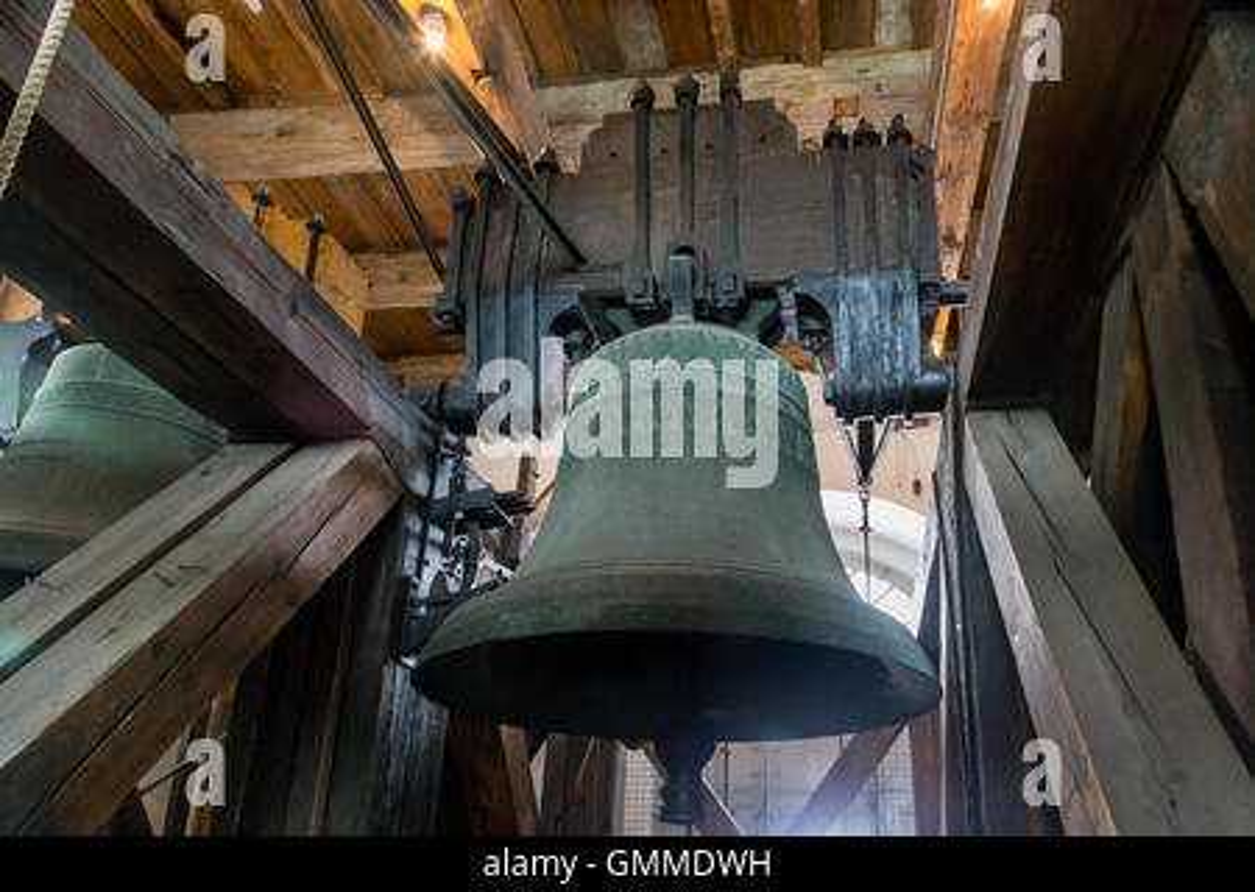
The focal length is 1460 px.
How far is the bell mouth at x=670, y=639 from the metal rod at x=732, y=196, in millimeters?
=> 1448mm.
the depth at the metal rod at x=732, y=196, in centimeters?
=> 458.6cm.
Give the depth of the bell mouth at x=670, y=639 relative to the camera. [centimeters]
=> 403.4cm.
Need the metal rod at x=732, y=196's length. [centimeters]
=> 69.7cm.
